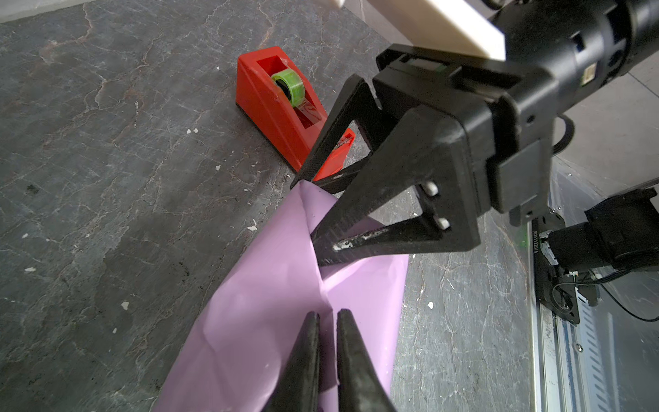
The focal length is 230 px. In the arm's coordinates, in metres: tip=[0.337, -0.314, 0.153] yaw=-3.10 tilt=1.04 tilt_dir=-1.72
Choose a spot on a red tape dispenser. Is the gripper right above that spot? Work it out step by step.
Red tape dispenser: at (275, 95)
Where the gripper would land: (326, 328)
Gap right in the picture ≈ -0.033 m
Gap up in the picture ≈ 0.207 m
Picture right, in the arm's axes = (cos(yaw), sin(yaw)) = (cos(-3.10), sin(-3.10)) = (-0.999, -0.042)
Picture up, in the arm's axes = (-sin(yaw), cos(yaw)) = (0.042, -0.999)
Move = gap right · picture right + gap up · picture up = -0.033 · (-0.999, -0.042) + 0.207 · (0.042, -0.999) = (0.042, -0.205) m
New position = tip + move = (0.337, -0.314) + (0.042, -0.205) = (0.379, -0.519) m
Distance to move = √(0.042² + (-0.205)²) = 0.209 m
Lined up (within 0.02 m)? 0.209 ≥ 0.02, so no
